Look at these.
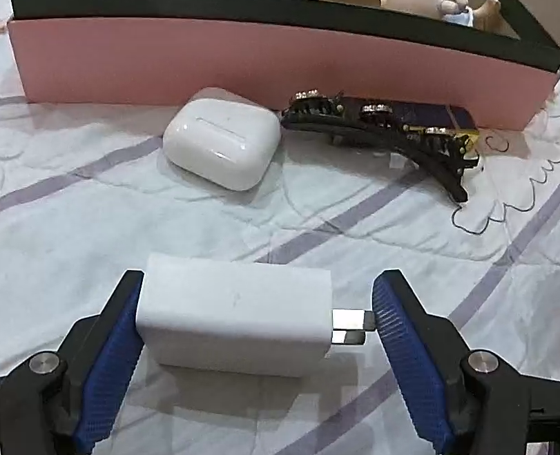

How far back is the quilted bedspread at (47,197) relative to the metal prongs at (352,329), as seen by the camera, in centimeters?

~3.3cm.

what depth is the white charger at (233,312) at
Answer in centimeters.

~9.8cm.

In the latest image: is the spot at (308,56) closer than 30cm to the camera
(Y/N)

Y.

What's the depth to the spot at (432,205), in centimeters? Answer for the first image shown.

~18.2cm.

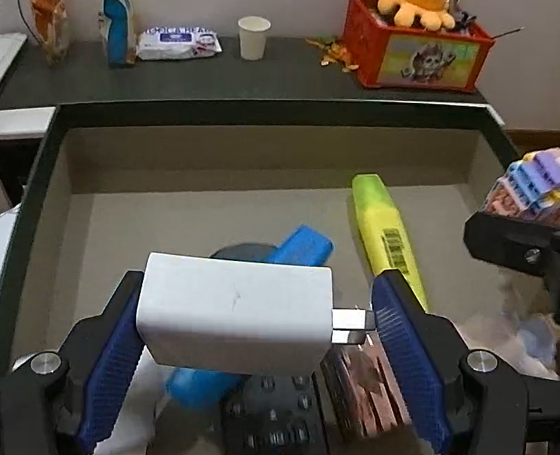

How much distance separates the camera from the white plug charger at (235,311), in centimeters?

~9.8cm.

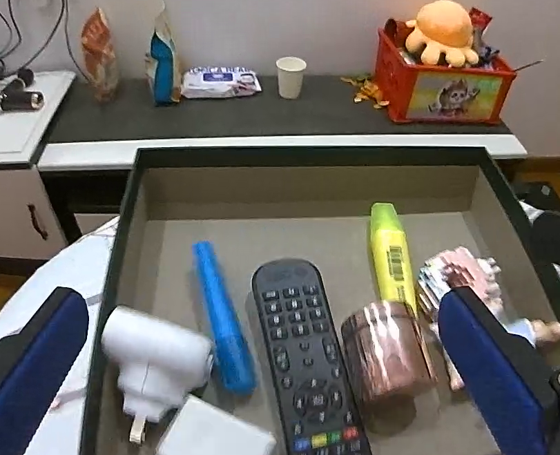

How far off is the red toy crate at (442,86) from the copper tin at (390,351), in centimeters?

~87.9cm.

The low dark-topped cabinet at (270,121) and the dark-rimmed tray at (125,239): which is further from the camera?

The low dark-topped cabinet.

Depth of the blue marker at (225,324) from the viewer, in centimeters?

~25.1cm.

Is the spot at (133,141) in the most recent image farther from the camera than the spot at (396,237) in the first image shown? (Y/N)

Y.

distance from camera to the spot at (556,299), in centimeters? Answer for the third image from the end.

~16.4cm.

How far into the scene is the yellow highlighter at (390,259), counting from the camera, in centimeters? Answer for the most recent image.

~29.2cm.

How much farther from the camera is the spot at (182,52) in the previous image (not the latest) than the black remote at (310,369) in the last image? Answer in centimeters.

65.8cm.

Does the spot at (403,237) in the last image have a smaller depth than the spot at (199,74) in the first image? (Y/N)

N.

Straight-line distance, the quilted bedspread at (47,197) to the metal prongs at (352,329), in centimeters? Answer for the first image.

~11.8cm.

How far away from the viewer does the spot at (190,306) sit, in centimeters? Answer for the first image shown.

~9.9cm.

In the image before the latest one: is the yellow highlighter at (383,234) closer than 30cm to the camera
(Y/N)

Y.

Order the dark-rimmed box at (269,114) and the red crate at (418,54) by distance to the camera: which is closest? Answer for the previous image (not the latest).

The dark-rimmed box.

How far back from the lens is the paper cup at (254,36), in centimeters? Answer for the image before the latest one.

~88.7cm.

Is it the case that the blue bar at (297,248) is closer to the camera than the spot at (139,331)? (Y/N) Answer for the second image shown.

N.

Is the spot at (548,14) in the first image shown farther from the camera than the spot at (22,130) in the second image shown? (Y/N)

Y.

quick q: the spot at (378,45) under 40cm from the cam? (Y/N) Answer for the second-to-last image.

N.

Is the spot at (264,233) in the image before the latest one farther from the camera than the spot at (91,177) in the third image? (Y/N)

N.

